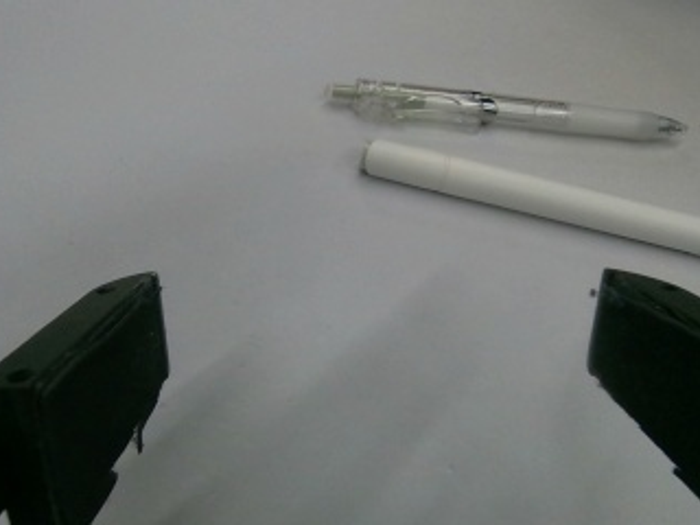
Which is more close to camera, pixel (270, 440) or pixel (267, 195)?
(a) pixel (267, 195)
(b) pixel (270, 440)
(b)

What's the camera depth reading for the white pen at pixel (574, 204)?
(a) 161 mm
(b) 343 mm
(a)

Who's farther from the camera here, pixel (364, 33) or pixel (66, 357)?
(a) pixel (66, 357)
(b) pixel (364, 33)
(b)

Please identify which of pixel (132, 296) and pixel (554, 226) is nearest the camera.
(a) pixel (132, 296)
(b) pixel (554, 226)
(a)

